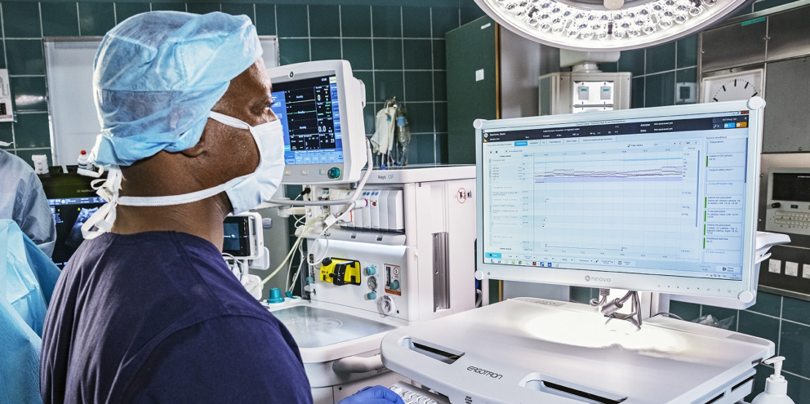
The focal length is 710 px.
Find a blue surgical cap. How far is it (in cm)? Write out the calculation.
Pixel: (165, 80)
Edge pixels: (90, 155), (245, 16)
Apparent size = sqrt((245 - 90)^2 + (155 - 16)^2) = 208 px
Actual size ≈ 25.2 cm
Distance = focal length * actual size / apparent size = 710 * 25.2 / 208 = 86.0 cm
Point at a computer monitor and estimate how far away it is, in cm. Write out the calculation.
Pixel: (625, 200)
Edge pixels: (478, 200), (757, 200)
Apparent size = 757 - 478 = 279 px
Actual size ≈ 48.3 cm
Distance = focal length * actual size / apparent size = 710 * 48.3 / 279 = 122.9 cm
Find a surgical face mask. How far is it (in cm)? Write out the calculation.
Pixel: (233, 188)
Edge pixels: (82, 227), (282, 155)
Apparent size = sqrt((282 - 82)^2 + (227 - 155)^2) = 213 px
Actual size ≈ 28.6 cm
Distance = focal length * actual size / apparent size = 710 * 28.6 / 213 = 95.3 cm
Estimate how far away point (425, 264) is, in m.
1.65
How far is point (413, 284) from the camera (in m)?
1.63
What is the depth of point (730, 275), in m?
1.14
